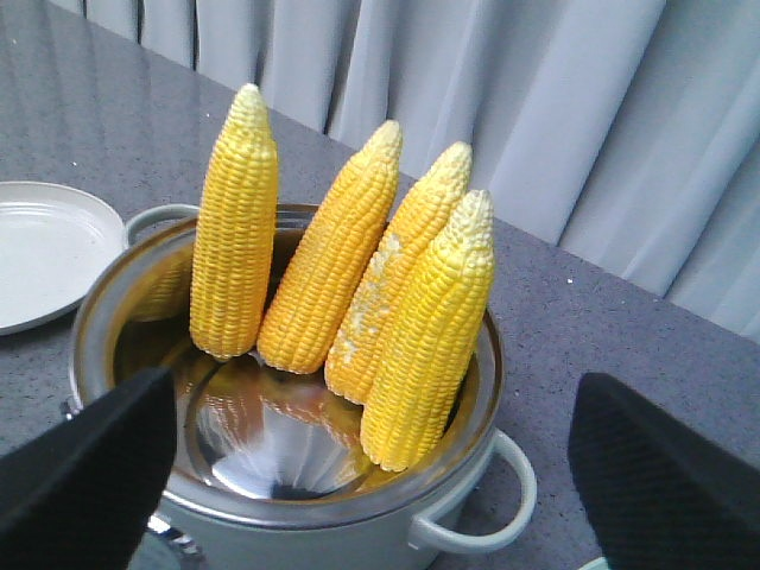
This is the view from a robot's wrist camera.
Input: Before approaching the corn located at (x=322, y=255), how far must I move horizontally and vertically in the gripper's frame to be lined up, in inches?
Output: Left 1.4 in and down 2.4 in.
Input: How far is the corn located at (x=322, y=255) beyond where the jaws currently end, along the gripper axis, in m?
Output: 0.261 m.
